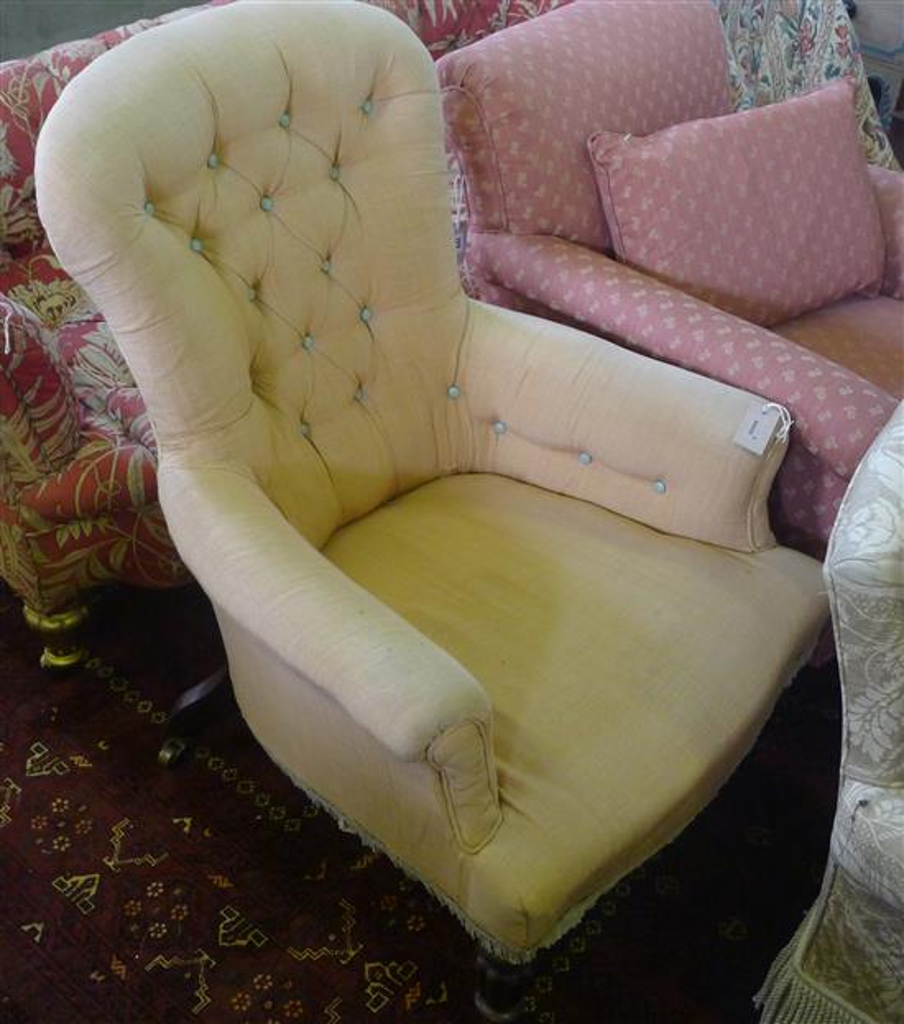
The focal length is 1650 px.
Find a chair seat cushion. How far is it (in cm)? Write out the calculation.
Location: (585, 673)
Opposite edges: (492, 475), (664, 840)
Span in pixels = sqrt((664 - 492)^2 + (840 - 475)^2) = 403 px
True span ≈ 49.6 cm
Depth = focal length * true span / span in pixels = 1650 * 49.6 / 403 = 203.1 cm
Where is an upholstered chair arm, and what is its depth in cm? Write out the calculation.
Location: (322, 620)
Opposite edges: (161, 475), (493, 771)
Span in pixels = sqrt((493 - 161)^2 + (771 - 475)^2) = 445 px
True span ≈ 49.2 cm
Depth = focal length * true span / span in pixels = 1650 * 49.2 / 445 = 182.4 cm
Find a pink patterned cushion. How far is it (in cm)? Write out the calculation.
Location: (750, 207)
Opposite edges: (602, 194), (878, 214)
Span in pixels = sqrt((878 - 602)^2 + (214 - 194)^2) = 277 px
True span ≈ 41.6 cm
Depth = focal length * true span / span in pixels = 1650 * 41.6 / 277 = 247.8 cm
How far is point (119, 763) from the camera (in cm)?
242.1
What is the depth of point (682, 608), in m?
2.076
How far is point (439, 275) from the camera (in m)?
2.226
